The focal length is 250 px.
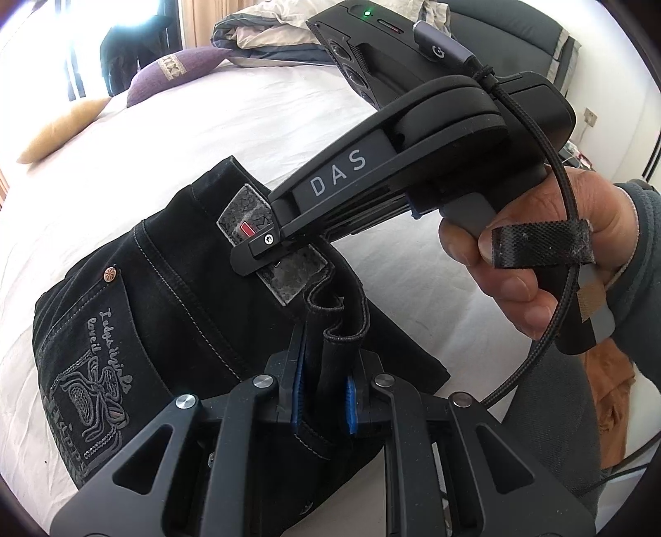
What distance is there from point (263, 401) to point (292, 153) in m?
0.383

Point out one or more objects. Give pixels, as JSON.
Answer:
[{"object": "yellow pillow", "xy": [57, 136]}, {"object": "purple pillow", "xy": [173, 70]}]

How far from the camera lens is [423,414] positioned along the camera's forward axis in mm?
65

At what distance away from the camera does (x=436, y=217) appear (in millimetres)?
319

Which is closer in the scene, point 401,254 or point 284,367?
point 284,367

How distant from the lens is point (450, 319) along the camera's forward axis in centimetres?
23.5

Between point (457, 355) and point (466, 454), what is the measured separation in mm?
189

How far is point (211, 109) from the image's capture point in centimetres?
49.2

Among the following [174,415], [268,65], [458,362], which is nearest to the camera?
[174,415]

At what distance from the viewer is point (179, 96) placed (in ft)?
1.922

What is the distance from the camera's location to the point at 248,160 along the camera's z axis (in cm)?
36.5

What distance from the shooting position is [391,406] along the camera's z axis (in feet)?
0.236

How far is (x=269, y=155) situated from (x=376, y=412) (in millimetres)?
392

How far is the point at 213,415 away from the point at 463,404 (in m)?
0.084

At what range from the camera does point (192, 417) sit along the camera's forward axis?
0.063 m

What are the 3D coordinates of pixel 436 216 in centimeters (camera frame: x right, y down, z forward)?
(15.1, -7.1, 32.0)

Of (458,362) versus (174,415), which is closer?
(174,415)

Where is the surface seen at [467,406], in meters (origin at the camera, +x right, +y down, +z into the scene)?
(0.048, 0.047, 0.068)
